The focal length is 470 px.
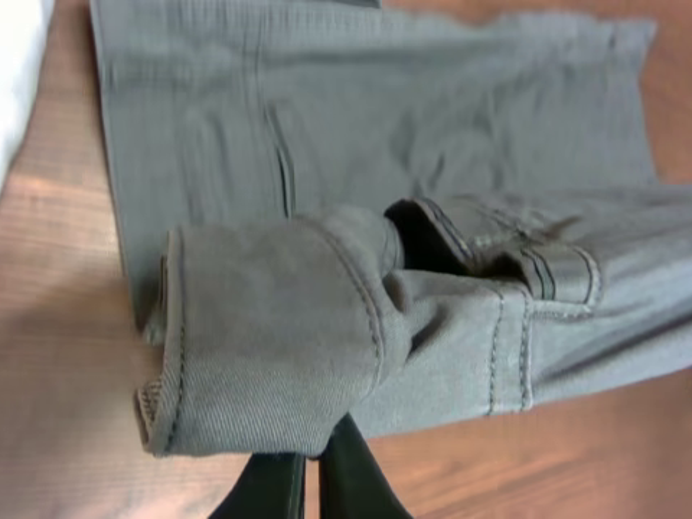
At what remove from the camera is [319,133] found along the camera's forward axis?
311 millimetres

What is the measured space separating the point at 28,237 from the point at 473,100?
33.2 centimetres

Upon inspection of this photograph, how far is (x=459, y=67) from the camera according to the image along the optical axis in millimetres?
383

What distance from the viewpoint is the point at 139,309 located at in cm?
24.5

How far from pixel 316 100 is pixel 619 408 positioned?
39.7 cm

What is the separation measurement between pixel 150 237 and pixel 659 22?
0.61 meters

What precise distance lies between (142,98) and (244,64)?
0.07 metres

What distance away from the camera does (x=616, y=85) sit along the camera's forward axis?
0.50 meters

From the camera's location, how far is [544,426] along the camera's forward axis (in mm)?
400

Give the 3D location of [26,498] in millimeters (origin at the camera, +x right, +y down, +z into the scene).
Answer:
(-153, 114, 212)

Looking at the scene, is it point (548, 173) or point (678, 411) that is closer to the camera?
point (548, 173)

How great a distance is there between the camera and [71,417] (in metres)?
0.22

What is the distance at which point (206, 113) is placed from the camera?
0.27 m

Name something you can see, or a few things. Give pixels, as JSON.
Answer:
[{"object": "waistband", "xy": [561, 277]}]

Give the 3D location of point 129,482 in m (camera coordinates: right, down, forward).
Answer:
(-0.113, 0.116, 0.235)

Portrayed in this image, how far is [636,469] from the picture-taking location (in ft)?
1.51

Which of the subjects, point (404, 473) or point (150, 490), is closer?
point (150, 490)
